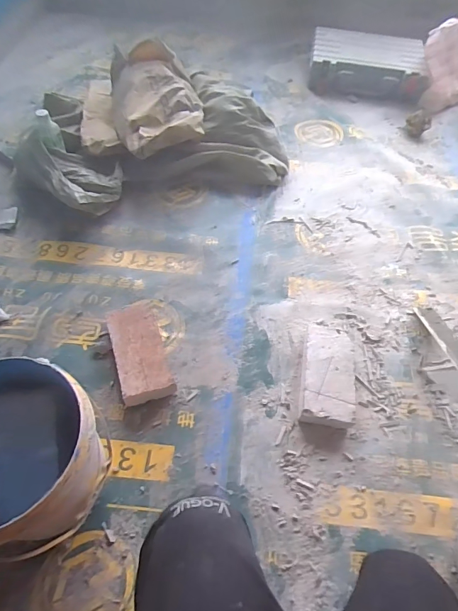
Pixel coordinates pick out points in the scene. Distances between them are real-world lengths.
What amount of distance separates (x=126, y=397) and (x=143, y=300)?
24.5 centimetres

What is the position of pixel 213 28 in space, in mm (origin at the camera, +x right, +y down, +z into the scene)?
(-74, -1286, 1864)

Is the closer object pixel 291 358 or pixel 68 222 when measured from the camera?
pixel 291 358

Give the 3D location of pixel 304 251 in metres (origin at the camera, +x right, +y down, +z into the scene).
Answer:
(0.202, -0.143, 1.073)

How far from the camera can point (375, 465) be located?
78.3 centimetres

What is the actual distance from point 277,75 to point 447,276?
1042mm

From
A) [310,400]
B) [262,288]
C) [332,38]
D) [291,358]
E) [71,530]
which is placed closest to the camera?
[71,530]

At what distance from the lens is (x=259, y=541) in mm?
690

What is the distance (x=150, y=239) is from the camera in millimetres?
1070

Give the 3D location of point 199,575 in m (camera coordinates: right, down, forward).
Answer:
(-0.031, 0.288, 0.428)

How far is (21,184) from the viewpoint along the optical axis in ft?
3.626

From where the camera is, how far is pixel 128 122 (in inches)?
43.24

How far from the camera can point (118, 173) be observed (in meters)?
1.129

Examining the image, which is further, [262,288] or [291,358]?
[262,288]

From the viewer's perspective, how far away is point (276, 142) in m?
1.223

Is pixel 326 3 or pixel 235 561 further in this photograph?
pixel 326 3

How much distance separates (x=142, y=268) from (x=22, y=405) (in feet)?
1.575

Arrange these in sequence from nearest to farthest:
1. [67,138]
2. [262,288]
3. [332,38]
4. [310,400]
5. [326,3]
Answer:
1. [310,400]
2. [262,288]
3. [67,138]
4. [332,38]
5. [326,3]

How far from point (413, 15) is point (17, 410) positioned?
2.176m

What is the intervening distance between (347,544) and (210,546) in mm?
366

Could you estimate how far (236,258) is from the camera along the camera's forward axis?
3.436 ft

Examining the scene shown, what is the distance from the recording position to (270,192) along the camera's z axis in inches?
46.51

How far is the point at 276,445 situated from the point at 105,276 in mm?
566
